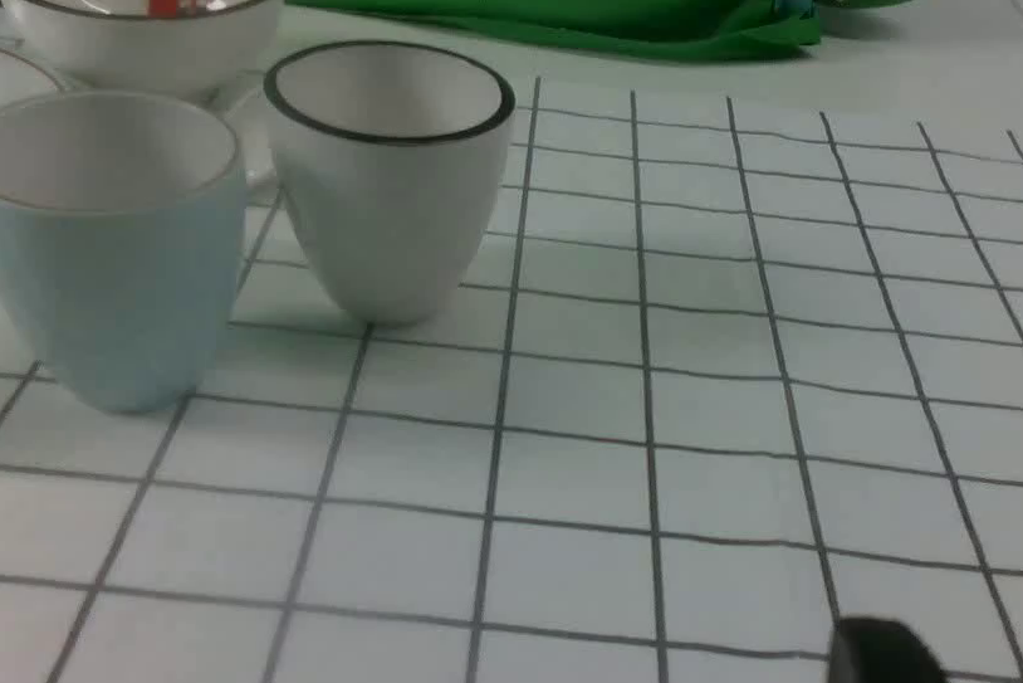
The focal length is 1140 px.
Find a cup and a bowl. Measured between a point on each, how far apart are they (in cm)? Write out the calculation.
Cup: at (102, 174), depth ≈ 35.1 cm
Bowl: at (136, 35), depth ≈ 44.3 cm
Difference across the image ≈ 7.6 cm
Depth difference = 44.3 − 35.1 = 9.2 cm
Distance = √(difference across the image² + depth difference²) = √(7.6² + 9.2²) = 11.9 cm
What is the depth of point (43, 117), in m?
0.34
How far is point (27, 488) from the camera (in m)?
0.32
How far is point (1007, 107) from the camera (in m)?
0.62
